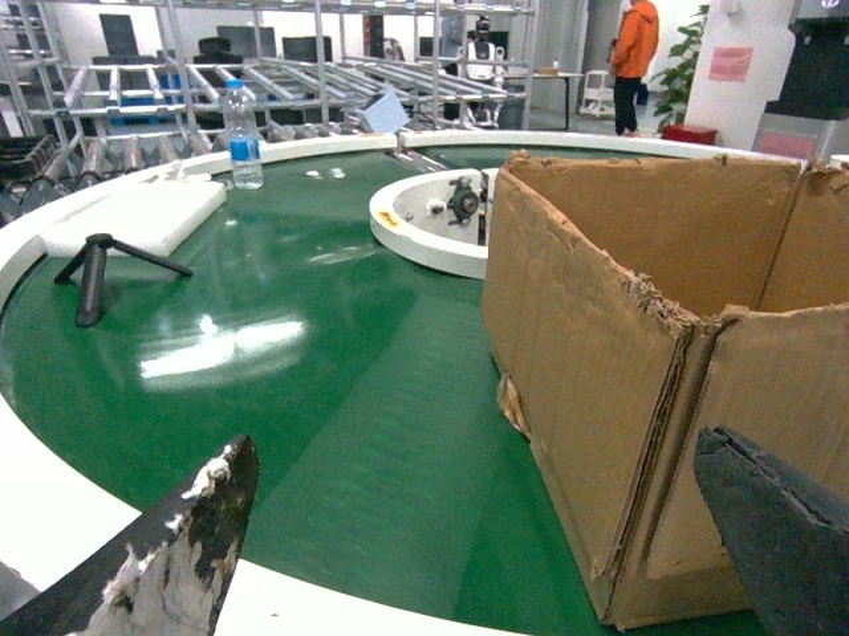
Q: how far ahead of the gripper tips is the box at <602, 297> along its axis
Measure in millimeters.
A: Approximately 170 mm
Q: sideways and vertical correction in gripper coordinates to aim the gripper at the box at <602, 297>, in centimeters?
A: 7.7 cm to the right, 5.3 cm down
